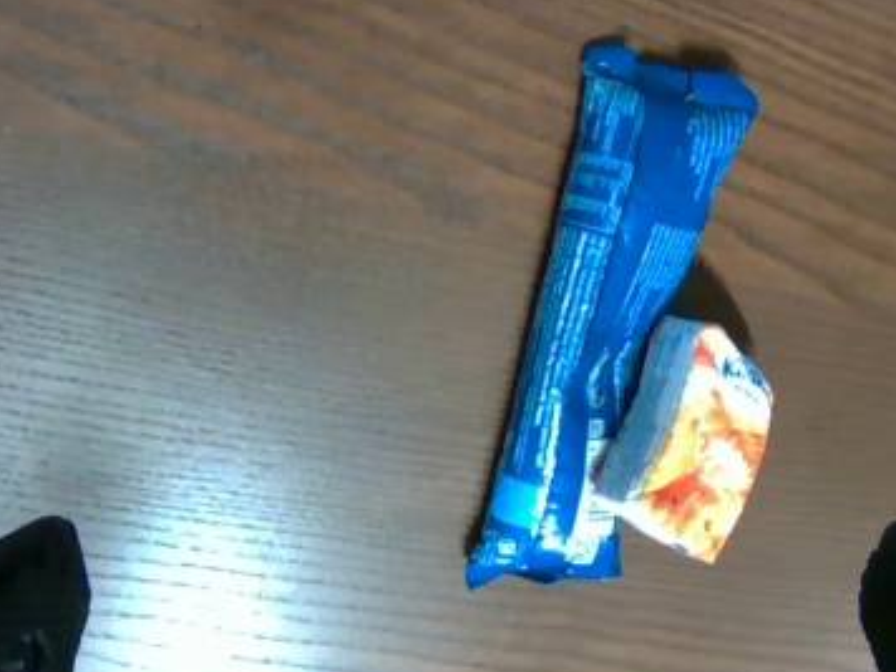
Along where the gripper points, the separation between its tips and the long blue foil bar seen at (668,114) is 19.7 centimetres.
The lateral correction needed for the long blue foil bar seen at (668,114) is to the right.
